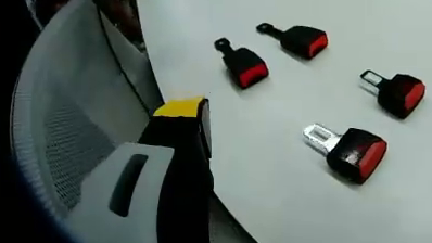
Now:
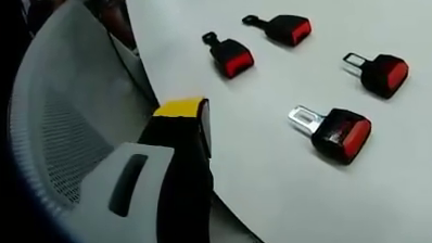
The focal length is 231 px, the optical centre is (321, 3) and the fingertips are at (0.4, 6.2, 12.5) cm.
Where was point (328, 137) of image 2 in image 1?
[345, 157]
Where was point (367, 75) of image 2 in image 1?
[384, 94]
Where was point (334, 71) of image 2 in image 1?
[351, 88]
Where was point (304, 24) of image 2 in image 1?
[321, 37]
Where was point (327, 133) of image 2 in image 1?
[343, 154]
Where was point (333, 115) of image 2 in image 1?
[350, 135]
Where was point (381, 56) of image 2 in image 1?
[399, 76]
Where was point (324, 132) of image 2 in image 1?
[340, 152]
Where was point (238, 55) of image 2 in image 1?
[252, 66]
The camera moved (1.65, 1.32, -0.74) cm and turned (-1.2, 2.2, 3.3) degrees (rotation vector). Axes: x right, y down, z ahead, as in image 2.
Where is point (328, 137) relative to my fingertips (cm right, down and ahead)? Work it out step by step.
In image 1: (345, 157)
Lens distortion: too large to triangulate
Depth by eye ≈ 19.2 cm
Right of the camera ≈ 0.7 cm
Down from the camera ≈ 12.7 cm
From the fingertips = (right, down, depth) - fingertips = (0.7, 12.7, 19.2) - (0.4, 6.2, 12.5) = (0.3, 6.5, 6.7) cm
Is that point where the fingertips would close? no
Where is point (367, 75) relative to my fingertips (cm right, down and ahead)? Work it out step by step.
In image 1: (384, 94)
Lens distortion: too large to triangulate
Depth by eye ≈ 26.9 cm
Right of the camera ≈ 5.6 cm
Down from the camera ≈ 8.8 cm
From the fingertips = (right, down, depth) - fingertips = (5.6, 8.8, 26.9) - (0.4, 6.2, 12.5) = (5.2, 2.6, 14.4) cm
Is that point where the fingertips would close? no
